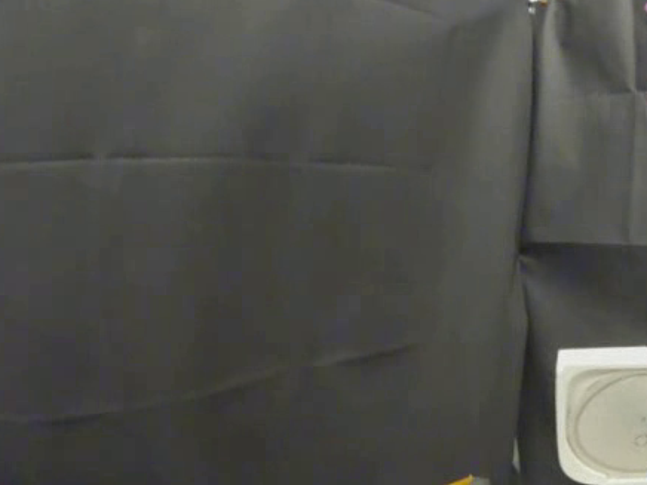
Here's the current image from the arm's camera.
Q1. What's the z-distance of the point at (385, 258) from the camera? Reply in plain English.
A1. Maybe 97.9 cm.

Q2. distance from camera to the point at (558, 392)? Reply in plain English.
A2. Roughly 56.0 cm.

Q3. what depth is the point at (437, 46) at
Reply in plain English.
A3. 108.3 cm or so.

